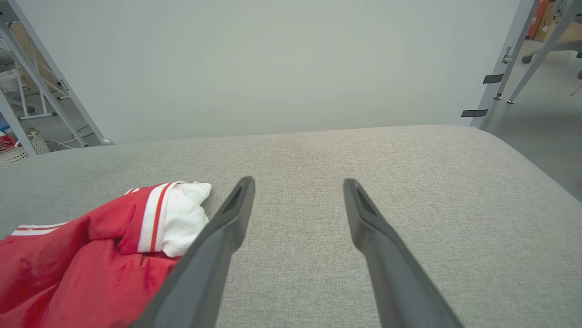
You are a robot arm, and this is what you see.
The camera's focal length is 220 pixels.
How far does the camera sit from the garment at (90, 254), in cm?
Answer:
17.9 cm.
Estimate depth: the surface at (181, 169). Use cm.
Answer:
36.1 cm.
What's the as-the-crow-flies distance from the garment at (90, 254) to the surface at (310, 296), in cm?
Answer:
19.0 cm.
